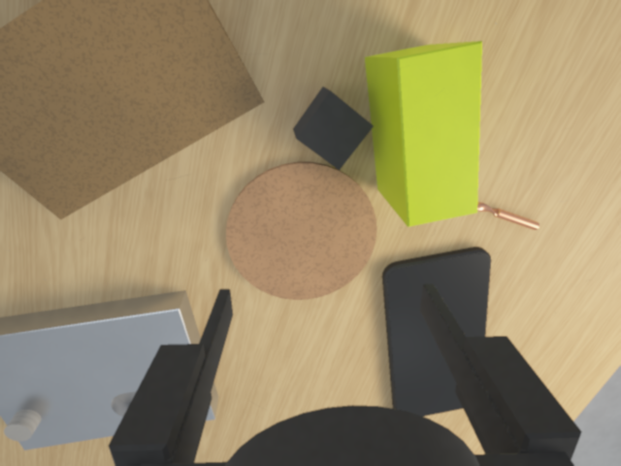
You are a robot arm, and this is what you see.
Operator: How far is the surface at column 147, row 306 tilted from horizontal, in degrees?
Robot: 90
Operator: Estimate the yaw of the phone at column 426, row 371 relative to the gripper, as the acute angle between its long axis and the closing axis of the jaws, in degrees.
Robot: 82
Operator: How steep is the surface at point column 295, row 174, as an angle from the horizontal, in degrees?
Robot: 0
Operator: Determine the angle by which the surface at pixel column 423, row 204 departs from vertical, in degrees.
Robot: 90
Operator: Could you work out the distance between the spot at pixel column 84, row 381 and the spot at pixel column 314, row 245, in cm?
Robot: 18.1
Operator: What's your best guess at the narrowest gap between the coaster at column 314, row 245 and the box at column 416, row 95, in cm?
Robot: 0.8
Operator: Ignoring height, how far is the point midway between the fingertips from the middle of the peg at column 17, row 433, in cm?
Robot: 23.6
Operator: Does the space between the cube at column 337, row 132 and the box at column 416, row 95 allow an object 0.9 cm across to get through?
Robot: No.
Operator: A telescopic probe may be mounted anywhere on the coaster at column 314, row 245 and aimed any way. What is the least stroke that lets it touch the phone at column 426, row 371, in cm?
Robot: 1.5
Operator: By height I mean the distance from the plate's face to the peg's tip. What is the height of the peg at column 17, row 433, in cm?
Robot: 1.2
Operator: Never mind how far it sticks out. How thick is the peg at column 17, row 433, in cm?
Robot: 1.7
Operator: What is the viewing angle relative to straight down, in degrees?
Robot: 26
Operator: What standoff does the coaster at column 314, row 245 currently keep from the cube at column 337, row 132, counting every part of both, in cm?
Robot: 0.5
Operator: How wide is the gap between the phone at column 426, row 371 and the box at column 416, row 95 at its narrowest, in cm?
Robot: 5.5
